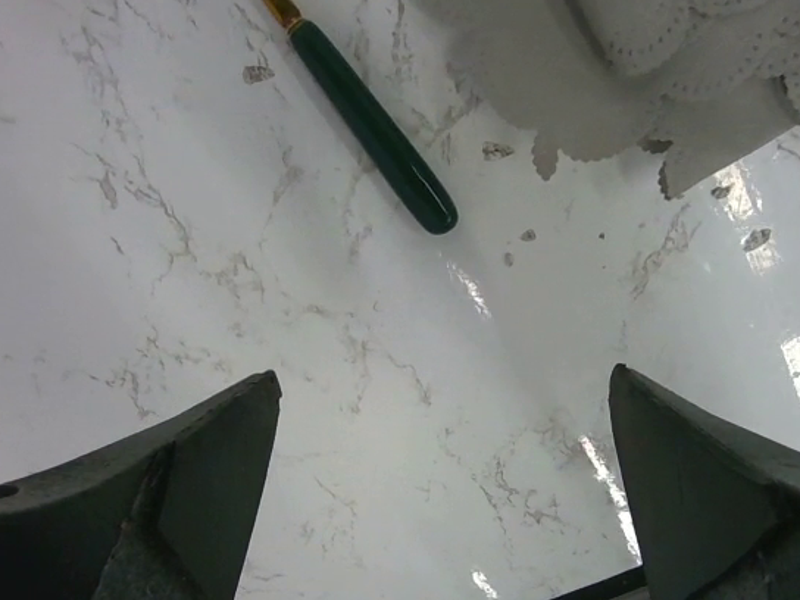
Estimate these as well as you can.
How wide is the handle, for grasping purposes? Measure in meters.

Best guess: 0.013 m.

length the handle please
Measure in meters.

That's around 0.082 m.

Can you tell how far the handle is from the camera? Measure in meters.

0.196 m, roughly.

